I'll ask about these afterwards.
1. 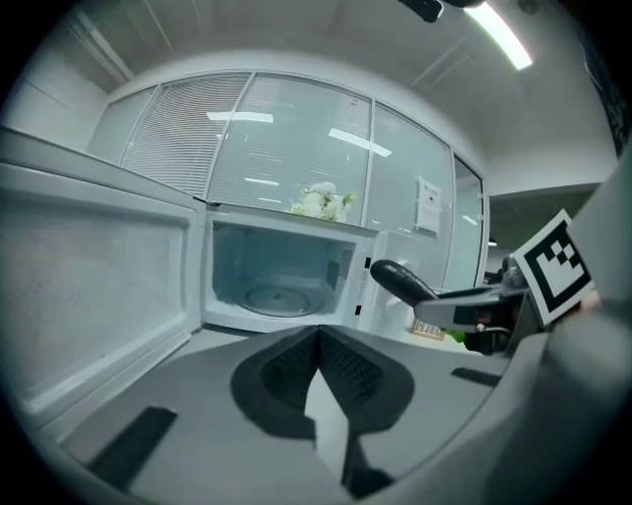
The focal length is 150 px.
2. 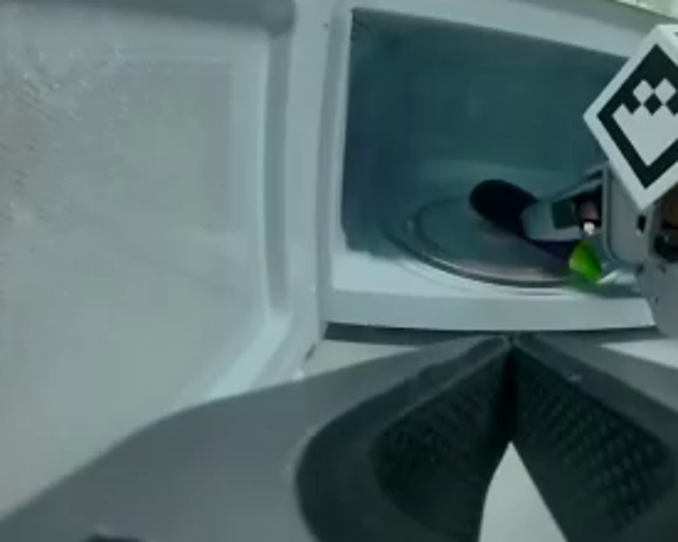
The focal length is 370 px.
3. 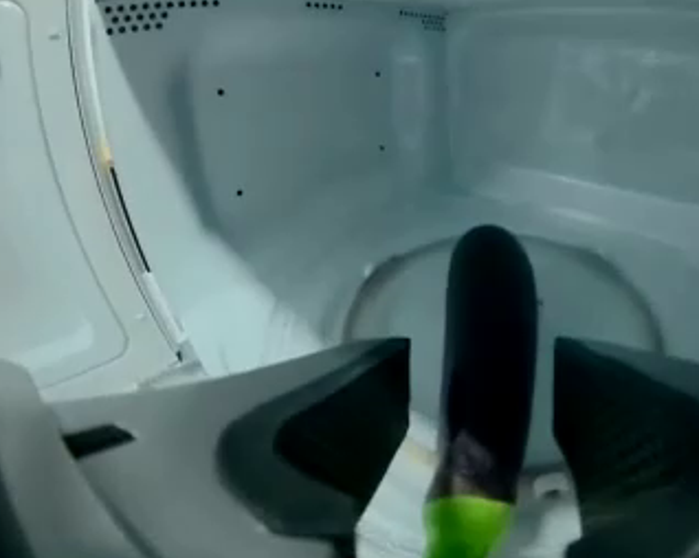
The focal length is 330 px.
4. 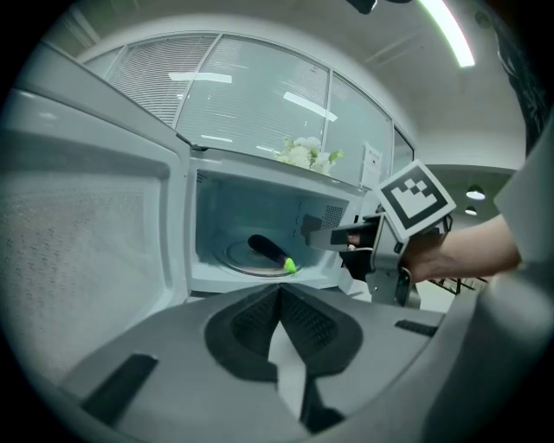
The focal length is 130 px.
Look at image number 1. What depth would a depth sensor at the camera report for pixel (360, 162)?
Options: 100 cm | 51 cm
100 cm
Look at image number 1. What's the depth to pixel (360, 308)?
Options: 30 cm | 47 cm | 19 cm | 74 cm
30 cm
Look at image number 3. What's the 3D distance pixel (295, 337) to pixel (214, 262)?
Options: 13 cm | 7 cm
7 cm
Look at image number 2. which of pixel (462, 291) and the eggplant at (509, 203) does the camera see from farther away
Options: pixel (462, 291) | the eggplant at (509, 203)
the eggplant at (509, 203)
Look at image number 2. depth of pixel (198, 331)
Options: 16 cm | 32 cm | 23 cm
16 cm
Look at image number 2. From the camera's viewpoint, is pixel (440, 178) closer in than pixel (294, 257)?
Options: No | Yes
No
